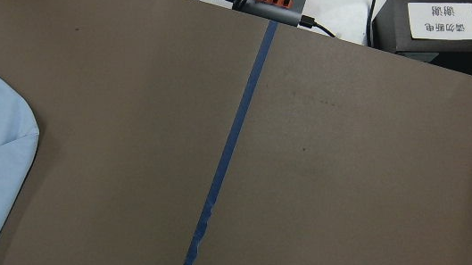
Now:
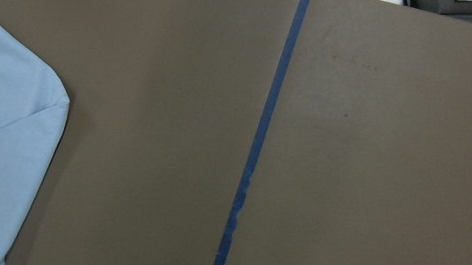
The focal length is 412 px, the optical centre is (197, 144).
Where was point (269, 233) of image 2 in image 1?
[228, 263]
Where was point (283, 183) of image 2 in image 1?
[243, 214]
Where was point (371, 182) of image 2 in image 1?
[326, 214]
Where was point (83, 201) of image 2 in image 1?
[50, 229]
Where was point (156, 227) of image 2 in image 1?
[120, 255]
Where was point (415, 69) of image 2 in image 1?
[370, 105]
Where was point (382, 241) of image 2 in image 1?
out of view
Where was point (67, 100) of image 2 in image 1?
[37, 131]
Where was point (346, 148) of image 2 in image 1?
[303, 181]
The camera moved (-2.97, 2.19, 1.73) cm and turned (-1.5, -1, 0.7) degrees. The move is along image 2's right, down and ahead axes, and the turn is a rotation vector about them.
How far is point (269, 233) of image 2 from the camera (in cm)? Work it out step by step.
In image 1: (228, 263)
Lens distortion: small
Without the rotation = (228, 263) rotated by (1.5, 1, -0.7) degrees = (236, 251)
Shift in x = 236 - 269 = -33 px
Pixels from centre = 236 - 197 = 39 px
Depth = (focal length * move right - pixels from centre * move ahead) / shift = (412 * (-2.97) - 39 * 1.73) / (-33) = (-1223.64 - 67.47) / (-33) = -1291.11 / (-33) = 39.1 cm
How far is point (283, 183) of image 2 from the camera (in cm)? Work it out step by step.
In image 1: (243, 214)
Lens distortion: small
Without the rotation = (243, 214) rotated by (1.5, 1, -0.7) degrees = (251, 202)
Shift in x = 251 - 283 = -32 px
Pixels from centre = 251 - 197 = 54 px
Depth = (focal length * move right - pixels from centre * move ahead) / shift = (412 * (-2.97) - 54 * 1.73) / (-32) = (-1223.64 - 93.42) / (-32) = -1317.06 / (-32) = 41.2 cm
